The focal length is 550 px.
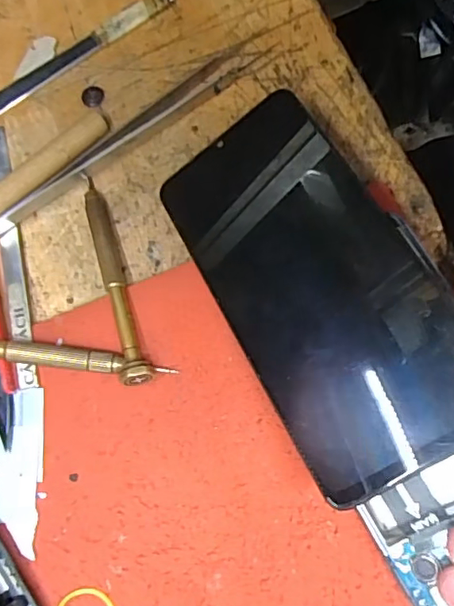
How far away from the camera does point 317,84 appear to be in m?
0.266

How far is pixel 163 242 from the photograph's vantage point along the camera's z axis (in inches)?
9.85

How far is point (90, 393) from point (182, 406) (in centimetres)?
4.0

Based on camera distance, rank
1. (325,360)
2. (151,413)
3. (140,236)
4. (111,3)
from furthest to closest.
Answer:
(111,3), (140,236), (151,413), (325,360)

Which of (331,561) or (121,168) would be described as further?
(121,168)

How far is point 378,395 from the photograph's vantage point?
19.3cm

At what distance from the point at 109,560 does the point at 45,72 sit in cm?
22.6

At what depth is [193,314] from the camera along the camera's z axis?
23.5 centimetres

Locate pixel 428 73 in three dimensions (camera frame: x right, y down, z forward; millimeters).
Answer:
(267, -304, 769)

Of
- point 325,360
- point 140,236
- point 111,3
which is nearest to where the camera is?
point 325,360

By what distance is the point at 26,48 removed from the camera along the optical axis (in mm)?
278

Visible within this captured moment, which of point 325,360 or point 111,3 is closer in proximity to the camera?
point 325,360

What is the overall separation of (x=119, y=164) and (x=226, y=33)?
8.4cm

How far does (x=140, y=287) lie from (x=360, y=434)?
0.110 meters

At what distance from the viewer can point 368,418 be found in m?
0.192

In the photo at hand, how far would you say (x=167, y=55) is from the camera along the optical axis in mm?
274

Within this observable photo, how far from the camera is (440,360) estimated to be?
187mm

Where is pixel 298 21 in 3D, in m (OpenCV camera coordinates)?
(0.034, -0.134, 0.275)

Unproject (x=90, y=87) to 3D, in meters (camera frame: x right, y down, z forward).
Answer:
(-0.066, -0.104, 0.270)

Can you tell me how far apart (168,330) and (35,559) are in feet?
0.345

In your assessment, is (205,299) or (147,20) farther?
(147,20)

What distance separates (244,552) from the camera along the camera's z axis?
21.0 cm
